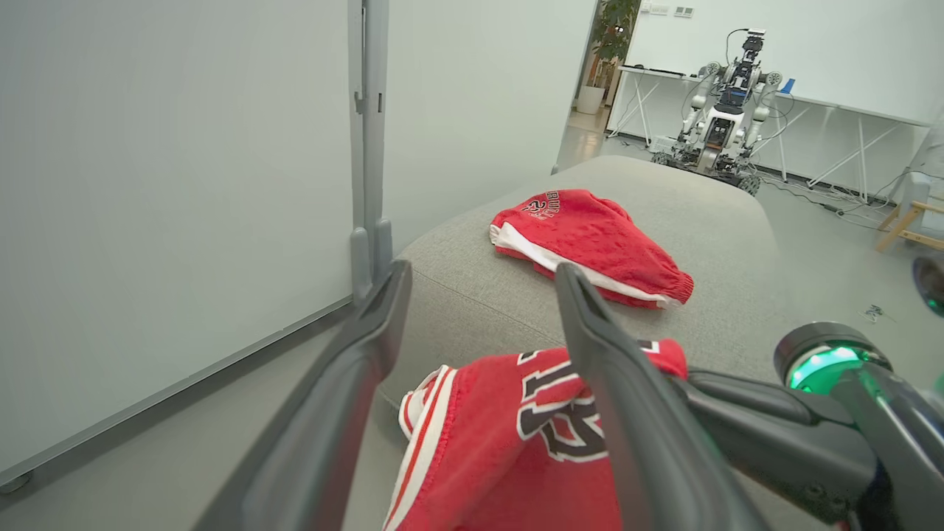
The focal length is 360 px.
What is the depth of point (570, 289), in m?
0.096
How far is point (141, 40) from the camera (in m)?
0.363
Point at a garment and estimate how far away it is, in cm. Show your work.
Location: (568, 226)
Edges: (508, 209), (692, 283)
Span in the image = √((692 - 508)² + (283 - 209)²) = 198 px
Real span ≈ 24.2 cm
Distance from the camera = focal length · real span / span in the image = 360 · 24.2 / 198 = 44.0 cm
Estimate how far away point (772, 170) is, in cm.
299.0
